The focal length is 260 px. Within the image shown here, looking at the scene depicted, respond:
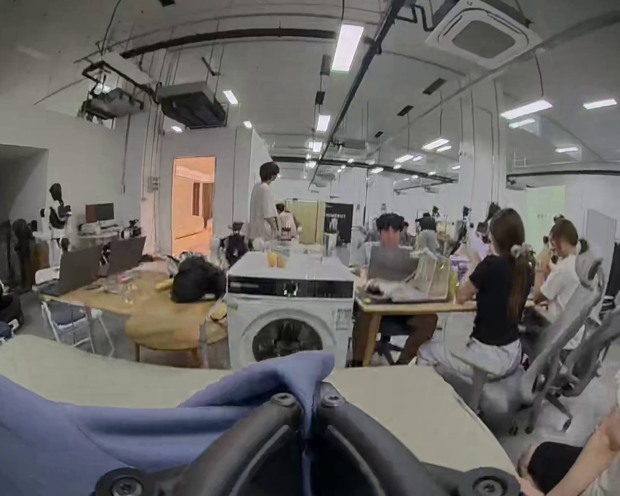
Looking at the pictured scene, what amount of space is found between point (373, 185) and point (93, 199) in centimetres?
746.7

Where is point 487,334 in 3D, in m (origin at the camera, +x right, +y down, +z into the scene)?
(0.875, 0.402, 1.010)

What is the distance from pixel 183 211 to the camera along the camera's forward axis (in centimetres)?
607.4

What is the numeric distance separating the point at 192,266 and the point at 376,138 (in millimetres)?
8301

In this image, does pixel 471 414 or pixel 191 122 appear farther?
pixel 191 122

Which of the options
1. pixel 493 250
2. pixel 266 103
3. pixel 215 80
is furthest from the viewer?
pixel 266 103

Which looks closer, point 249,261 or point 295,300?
point 295,300

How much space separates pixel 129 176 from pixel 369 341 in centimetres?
601.2

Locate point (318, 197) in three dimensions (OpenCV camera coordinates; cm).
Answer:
(27.5, -157.8, 792.1)

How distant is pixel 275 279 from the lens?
1.106m

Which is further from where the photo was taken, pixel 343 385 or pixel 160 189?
pixel 160 189

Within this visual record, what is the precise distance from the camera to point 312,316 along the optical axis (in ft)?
3.723

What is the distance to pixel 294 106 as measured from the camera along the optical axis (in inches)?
298.05

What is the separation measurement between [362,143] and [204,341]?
797.9 cm

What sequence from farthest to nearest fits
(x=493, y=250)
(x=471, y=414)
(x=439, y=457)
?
(x=493, y=250)
(x=471, y=414)
(x=439, y=457)

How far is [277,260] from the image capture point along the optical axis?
1.243 m

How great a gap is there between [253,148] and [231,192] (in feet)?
3.999

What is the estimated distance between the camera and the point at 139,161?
4.766m

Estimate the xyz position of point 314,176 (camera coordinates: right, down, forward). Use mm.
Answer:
(147, -2185, 7643)

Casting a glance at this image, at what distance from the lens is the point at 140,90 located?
13.609 feet

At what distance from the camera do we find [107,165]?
14.055 feet

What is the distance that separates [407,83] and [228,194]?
18.675ft

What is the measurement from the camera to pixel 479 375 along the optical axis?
2.668ft
